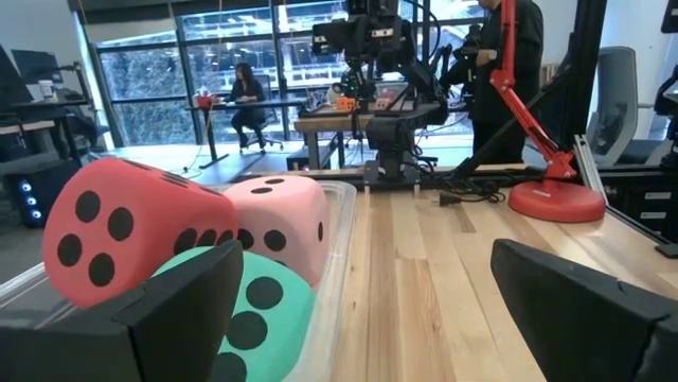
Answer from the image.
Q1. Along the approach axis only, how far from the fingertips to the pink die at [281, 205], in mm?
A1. 139 mm.

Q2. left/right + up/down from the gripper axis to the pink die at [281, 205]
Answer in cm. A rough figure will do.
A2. 5 cm to the left; 4 cm down.

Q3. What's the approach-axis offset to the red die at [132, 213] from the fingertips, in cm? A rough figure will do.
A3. 7 cm.

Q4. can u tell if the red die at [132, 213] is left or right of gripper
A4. Left.

